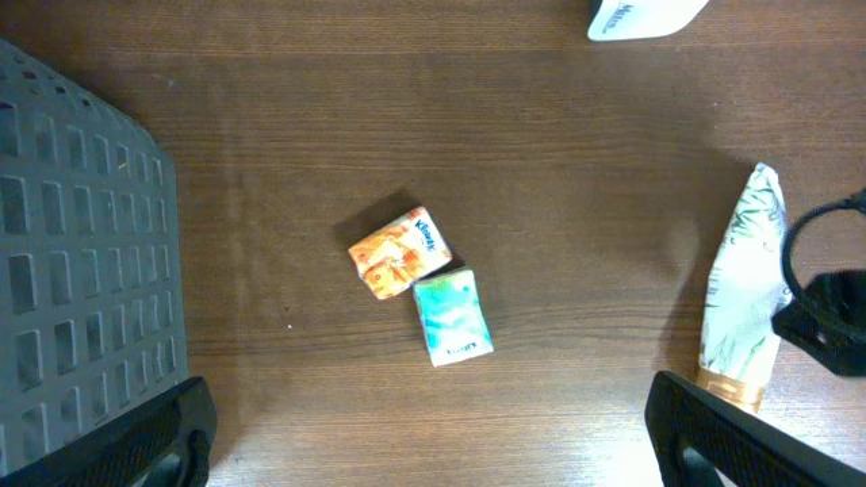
The orange pack at [403, 250]: how far in front of the fingers, along the direction the hand points?
10.3 in from the fingertips.
Does the ray from the fingers go within 2 in of the orange pack at [403, 250]?
No
